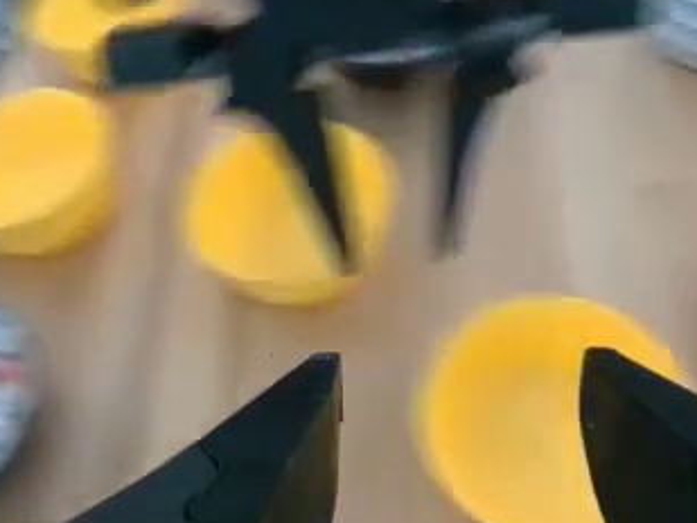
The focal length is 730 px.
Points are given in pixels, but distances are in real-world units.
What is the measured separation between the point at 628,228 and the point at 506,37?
22.3cm

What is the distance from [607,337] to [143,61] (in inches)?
9.12

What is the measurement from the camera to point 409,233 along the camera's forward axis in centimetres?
44.1

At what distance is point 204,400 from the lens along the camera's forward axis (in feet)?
1.298

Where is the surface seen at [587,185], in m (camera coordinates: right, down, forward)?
(0.148, -0.047, 0.442)

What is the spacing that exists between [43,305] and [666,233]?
373 mm

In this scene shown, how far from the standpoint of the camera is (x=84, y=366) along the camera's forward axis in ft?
1.376

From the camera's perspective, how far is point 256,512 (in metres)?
0.062

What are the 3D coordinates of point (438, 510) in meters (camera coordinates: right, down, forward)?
(0.043, 0.118, 0.344)

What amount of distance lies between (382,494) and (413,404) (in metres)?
0.049

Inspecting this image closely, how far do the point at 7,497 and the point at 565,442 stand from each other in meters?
0.279

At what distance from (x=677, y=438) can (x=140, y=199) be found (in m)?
0.453

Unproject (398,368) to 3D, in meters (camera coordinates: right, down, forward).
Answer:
(0.027, 0.057, 0.390)

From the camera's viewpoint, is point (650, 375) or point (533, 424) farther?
point (533, 424)

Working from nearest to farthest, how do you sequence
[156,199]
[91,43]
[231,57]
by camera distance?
[231,57]
[156,199]
[91,43]

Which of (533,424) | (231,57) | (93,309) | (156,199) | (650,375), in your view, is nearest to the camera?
(650,375)

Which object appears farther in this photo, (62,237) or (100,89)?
(100,89)

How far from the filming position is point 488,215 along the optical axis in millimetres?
441

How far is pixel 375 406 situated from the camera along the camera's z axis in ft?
1.244

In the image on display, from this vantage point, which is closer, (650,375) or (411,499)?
(650,375)

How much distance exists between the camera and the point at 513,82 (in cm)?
23.8

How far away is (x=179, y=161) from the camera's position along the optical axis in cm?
50.5

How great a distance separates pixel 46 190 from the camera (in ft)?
1.623
